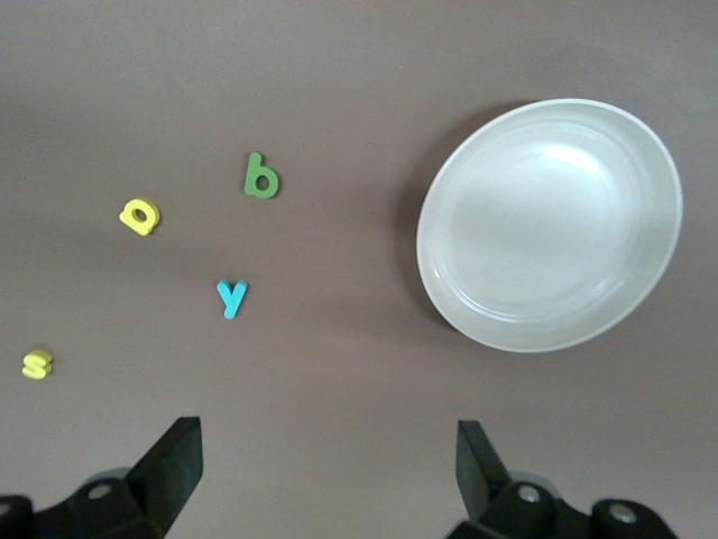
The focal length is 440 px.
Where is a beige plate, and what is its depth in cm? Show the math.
Location: (550, 225)
Opposite edges: (450, 324), (647, 127)
Size in pixels = sqrt((647 - 450)**2 + (324 - 127)**2) = 279 px
Actual size ~ 19.8 cm
Distance from the camera = focal length * actual size / size in pixels = 440 * 19.8 / 279 = 31.2 cm
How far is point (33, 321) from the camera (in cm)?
37.6
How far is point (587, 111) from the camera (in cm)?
29.9
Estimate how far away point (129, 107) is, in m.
0.313
